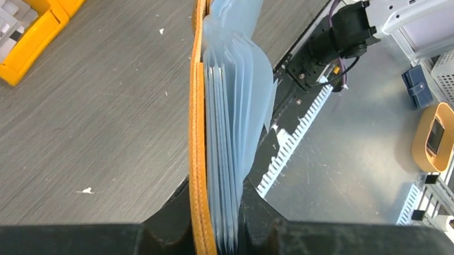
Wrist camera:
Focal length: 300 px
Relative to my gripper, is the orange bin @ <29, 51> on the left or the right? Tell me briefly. Left, that's it.
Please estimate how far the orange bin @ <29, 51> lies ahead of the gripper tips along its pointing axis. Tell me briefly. Looks like 24.2 cm.
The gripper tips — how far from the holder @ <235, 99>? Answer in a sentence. Distance is 7.0 cm.
